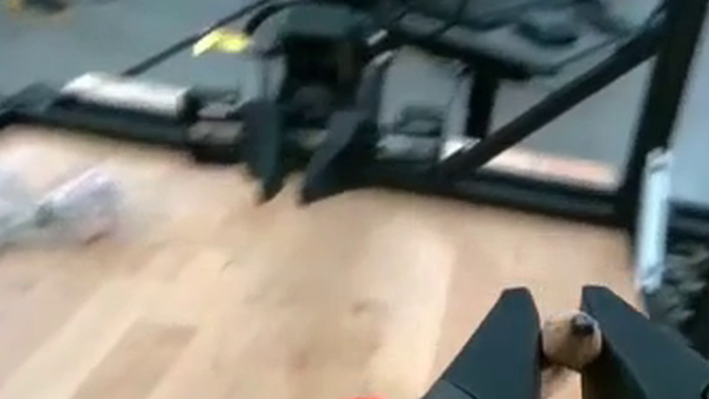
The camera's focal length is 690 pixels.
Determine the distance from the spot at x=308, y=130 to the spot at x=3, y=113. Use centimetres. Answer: I get 51.0 cm.
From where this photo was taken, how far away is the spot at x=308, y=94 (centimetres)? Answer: Depth: 49.7 cm.
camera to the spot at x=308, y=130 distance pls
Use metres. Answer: Maybe 0.496 m.
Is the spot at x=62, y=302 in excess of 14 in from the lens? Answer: Yes
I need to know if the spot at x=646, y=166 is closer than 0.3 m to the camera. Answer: No
